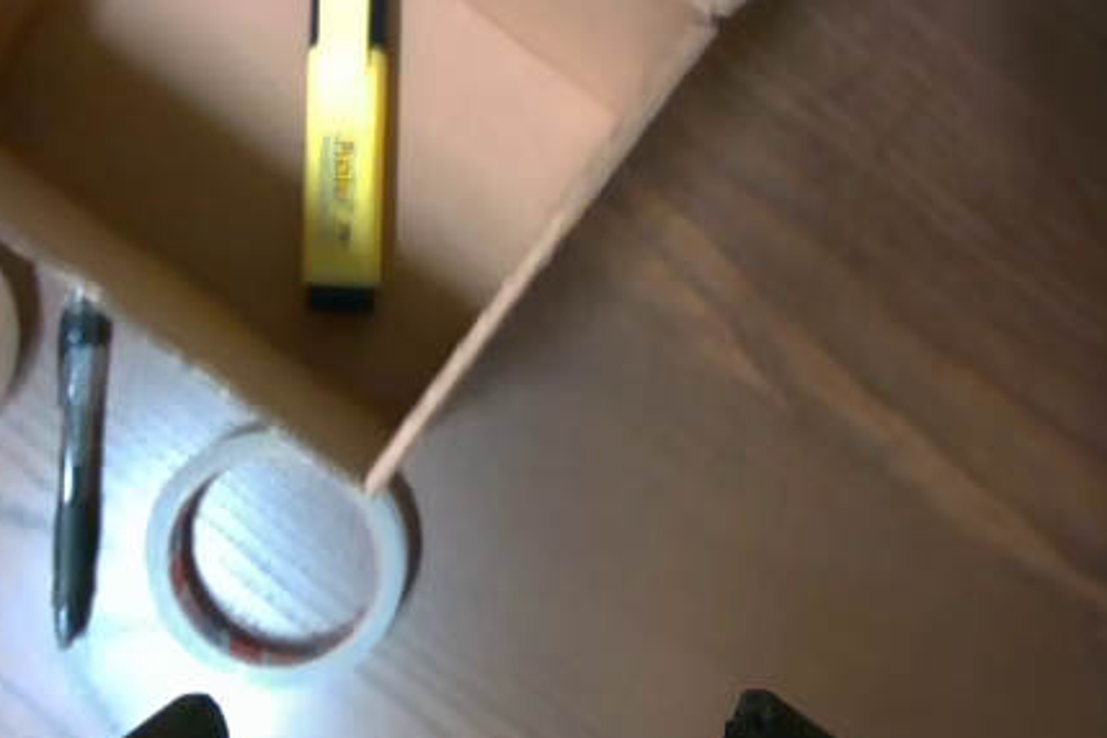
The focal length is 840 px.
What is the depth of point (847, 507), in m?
0.297
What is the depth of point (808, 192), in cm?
28.0
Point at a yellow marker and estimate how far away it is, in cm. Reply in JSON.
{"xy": [349, 122], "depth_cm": 26.6}
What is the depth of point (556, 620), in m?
0.308
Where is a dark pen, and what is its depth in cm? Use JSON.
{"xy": [83, 326], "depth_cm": 29.3}
